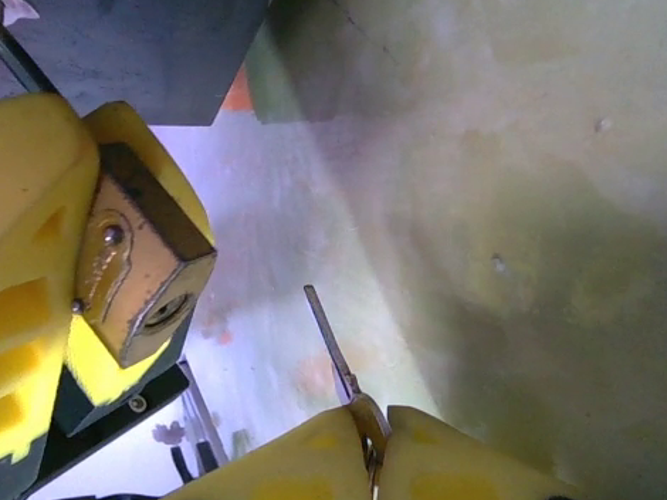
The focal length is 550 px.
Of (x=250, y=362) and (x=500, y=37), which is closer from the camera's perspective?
(x=500, y=37)

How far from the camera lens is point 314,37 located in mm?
136

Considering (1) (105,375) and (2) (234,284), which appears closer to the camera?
(1) (105,375)

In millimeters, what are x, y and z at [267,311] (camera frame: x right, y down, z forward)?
(-26, 24, 220)

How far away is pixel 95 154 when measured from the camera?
83 millimetres

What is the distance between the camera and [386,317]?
0.387ft

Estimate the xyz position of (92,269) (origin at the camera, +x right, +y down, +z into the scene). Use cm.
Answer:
(-3.8, 0.3, 9.0)

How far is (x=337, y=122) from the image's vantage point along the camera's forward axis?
129mm

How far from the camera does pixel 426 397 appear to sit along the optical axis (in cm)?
10.6

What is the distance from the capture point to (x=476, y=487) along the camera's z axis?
0.225 feet

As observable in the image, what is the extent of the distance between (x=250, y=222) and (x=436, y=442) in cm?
16.5

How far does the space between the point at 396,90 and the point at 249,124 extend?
122 millimetres

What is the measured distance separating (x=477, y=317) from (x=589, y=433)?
0.080 ft

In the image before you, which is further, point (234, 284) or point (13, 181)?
point (234, 284)

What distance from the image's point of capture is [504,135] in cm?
7.4

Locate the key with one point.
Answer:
(329, 340)

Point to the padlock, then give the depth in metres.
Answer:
[138, 266], 0.086 metres

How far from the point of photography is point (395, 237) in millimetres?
109

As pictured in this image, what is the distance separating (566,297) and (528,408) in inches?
0.76
